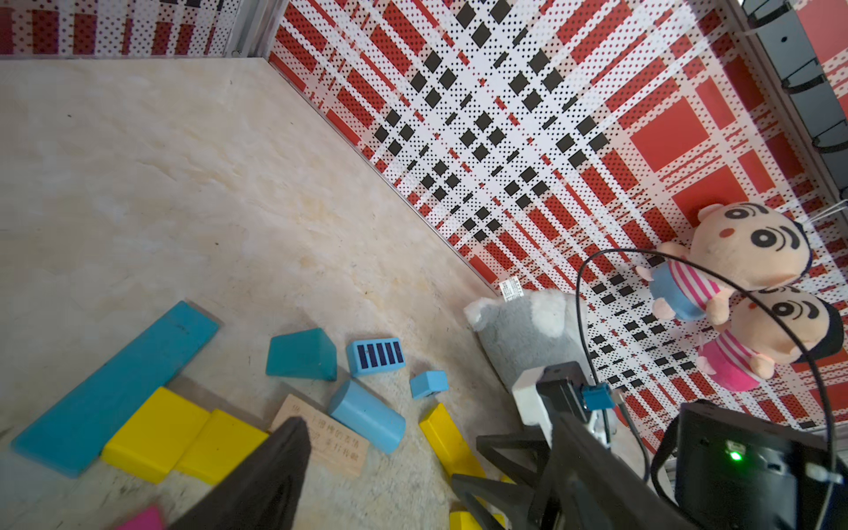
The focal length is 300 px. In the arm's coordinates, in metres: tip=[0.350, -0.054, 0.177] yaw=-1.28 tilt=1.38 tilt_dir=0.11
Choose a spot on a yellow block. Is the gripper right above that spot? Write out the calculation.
Yellow block: at (145, 448)
Where the gripper would land: (242, 516)
Error right in the image: about -0.062 m
Error up in the image: about 0.015 m
Image right, in the arm's axes = (cos(yaw), sin(yaw)) = (cos(-1.28), sin(-1.28)) = (0.287, -0.958)
Image up, in the arm's axes = (-sin(yaw), cos(yaw)) = (0.958, 0.287)
Move = error right * image right + error up * image up = -0.062 * (0.287, -0.958) + 0.015 * (0.958, 0.287) = (-0.003, 0.064) m
Target = tip + move = (0.350, -0.054) + (-0.003, 0.064) = (0.347, 0.010) m
Length of the move = sqrt((-0.003)^2 + 0.064^2) = 0.064 m
Lined up (within 0.02 m)? 0.064 >= 0.02, so no
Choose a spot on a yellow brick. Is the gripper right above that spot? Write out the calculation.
Yellow brick: at (457, 459)
Where the gripper would land: (242, 516)
Error right in the image: about 0.172 m
Error up in the image: about 0.058 m
Image right, in the arm's axes = (cos(yaw), sin(yaw)) = (cos(-1.28), sin(-1.28)) = (0.287, -0.958)
Image up, in the arm's axes = (-sin(yaw), cos(yaw)) = (0.958, 0.287)
Move = error right * image right + error up * image up = 0.172 * (0.287, -0.958) + 0.058 * (0.958, 0.287) = (0.105, -0.148) m
Target = tip + move = (0.350, -0.054) + (0.105, -0.148) = (0.455, -0.202) m
Length of the move = sqrt(0.105^2 + (-0.148)^2) = 0.181 m
Lined up (within 0.02 m)? 0.181 >= 0.02, so no
